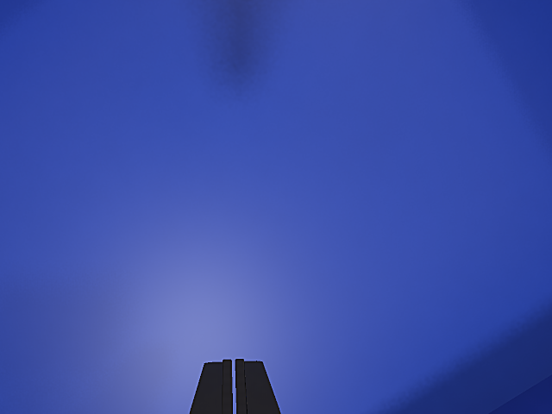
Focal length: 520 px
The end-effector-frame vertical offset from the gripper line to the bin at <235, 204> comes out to 1.3 cm up.
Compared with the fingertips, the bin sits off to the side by 0.2 cm right.
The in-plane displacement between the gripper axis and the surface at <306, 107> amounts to 2.7 cm right and 4.8 cm up.
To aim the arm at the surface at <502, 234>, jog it 10.3 cm right and 0.0 cm up.
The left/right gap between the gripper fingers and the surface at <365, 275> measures 5.2 cm right.
